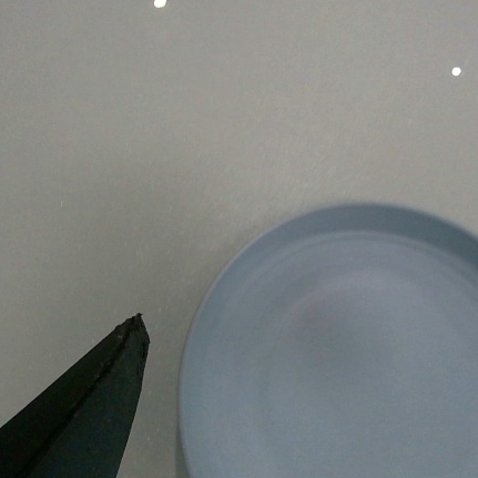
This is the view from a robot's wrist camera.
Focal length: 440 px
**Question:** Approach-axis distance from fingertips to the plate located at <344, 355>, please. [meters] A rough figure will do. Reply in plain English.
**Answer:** The axial distance from the jaws to the plate located at <344, 355> is 0.09 meters.

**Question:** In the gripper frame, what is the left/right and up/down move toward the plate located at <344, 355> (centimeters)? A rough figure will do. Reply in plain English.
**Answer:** The alignment correction needed for the plate located at <344, 355> in the gripper's own frame is 3 centimeters right and 11 centimeters down.

